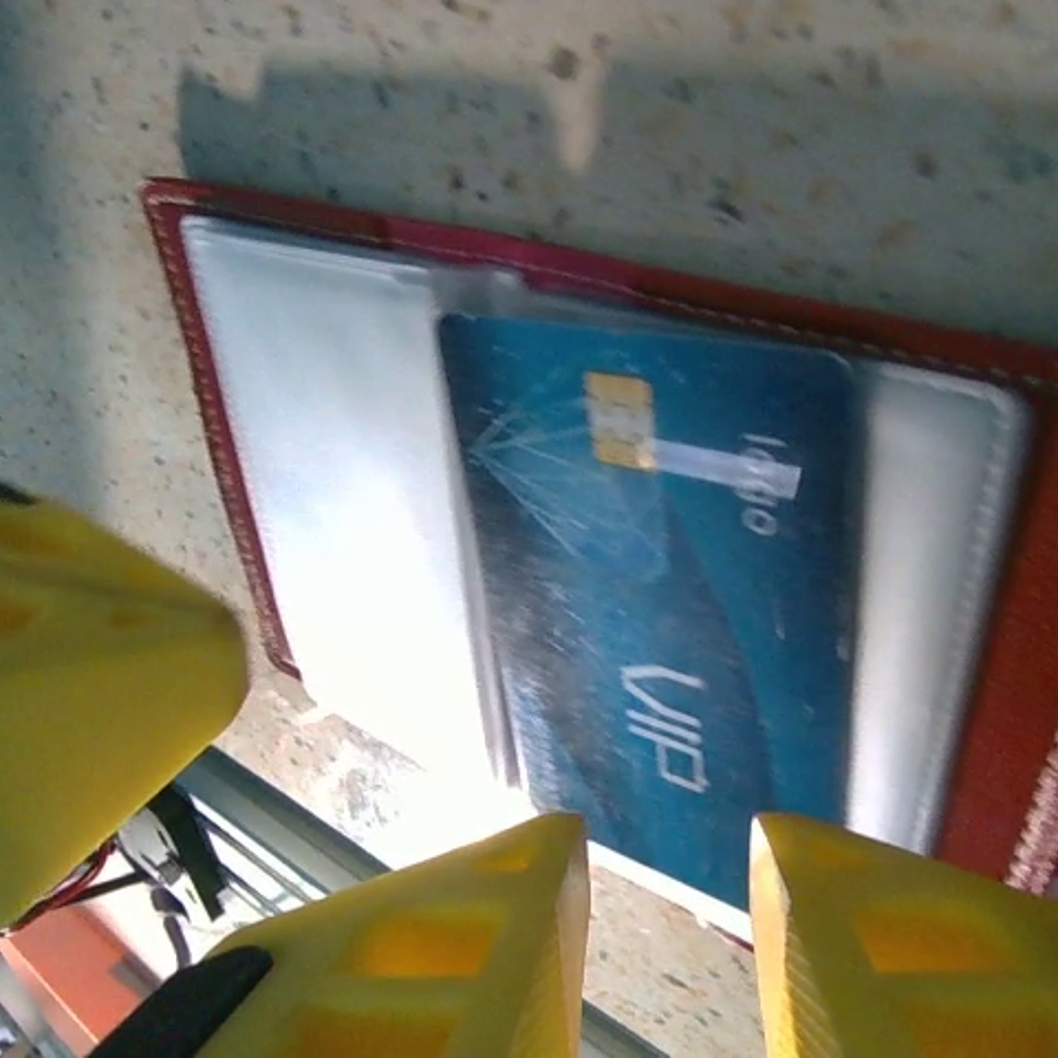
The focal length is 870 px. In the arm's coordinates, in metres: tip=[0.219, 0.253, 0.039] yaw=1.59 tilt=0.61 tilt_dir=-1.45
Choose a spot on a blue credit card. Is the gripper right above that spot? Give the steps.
Blue credit card: at (664, 494)
Where the gripper would land: (763, 746)
Offset right in the picture ≈ -0.014 m
Offset up in the picture ≈ 0.032 m
Picture right, in the arm's axes = (cos(yaw), sin(yaw)) = (cos(1.59), sin(1.59)) = (-0.019, 1.000)
Picture up, in the arm's axes = (-sin(yaw), cos(yaw)) = (-1.000, -0.019)
Move = offset right × picture right + offset up × picture up = -0.014 × (-0.019, 1.000) + 0.032 × (-1.000, -0.019) = (-0.032, -0.015) m
Target = tip + move = (0.219, 0.253) + (-0.032, -0.015) = (0.187, 0.238) m
Length of the move = √((-0.032)² + (-0.015)²) = 0.035 m
Lined up (within 0.02 m)? 0.035 ≥ 0.02, so no
